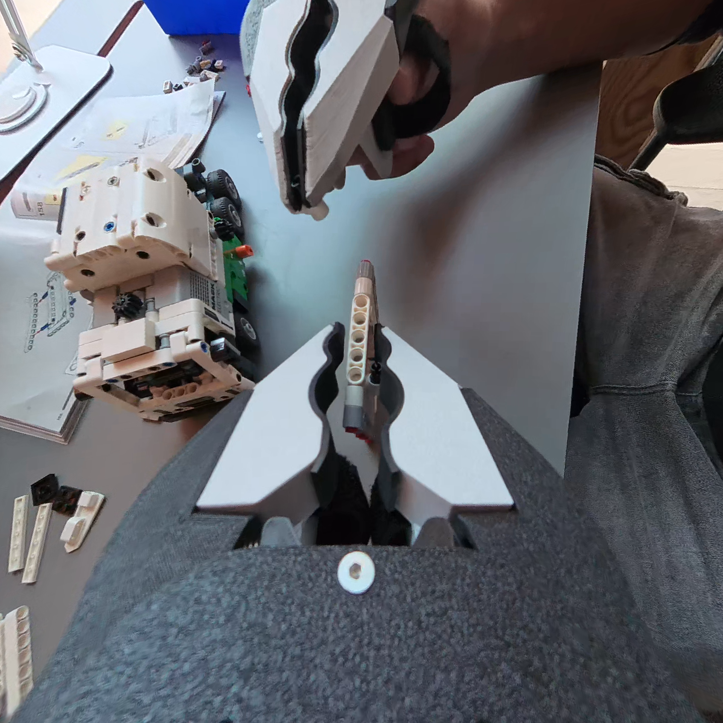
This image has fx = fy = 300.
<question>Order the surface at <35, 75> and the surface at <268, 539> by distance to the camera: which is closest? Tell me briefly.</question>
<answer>The surface at <268, 539> is closest.</answer>
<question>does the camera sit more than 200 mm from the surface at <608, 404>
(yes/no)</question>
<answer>yes</answer>
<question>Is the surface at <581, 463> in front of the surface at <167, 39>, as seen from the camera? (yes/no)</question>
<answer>yes</answer>
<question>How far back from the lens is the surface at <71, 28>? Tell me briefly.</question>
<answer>Approximately 440 mm.</answer>
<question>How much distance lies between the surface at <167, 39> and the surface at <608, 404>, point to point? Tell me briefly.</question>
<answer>It comes to 695 mm.</answer>
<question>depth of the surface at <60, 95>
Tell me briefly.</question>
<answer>Roughly 381 mm from the viewpoint.</answer>
